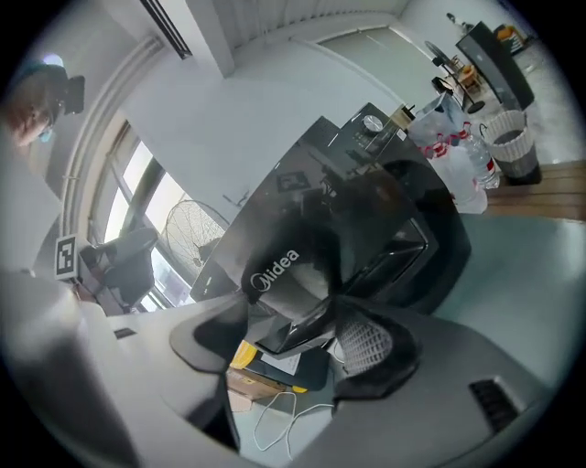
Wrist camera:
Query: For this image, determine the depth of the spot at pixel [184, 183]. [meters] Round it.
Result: 1.10 meters
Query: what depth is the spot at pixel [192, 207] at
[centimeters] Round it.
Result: 137 centimeters
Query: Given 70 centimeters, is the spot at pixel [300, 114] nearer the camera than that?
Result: nope
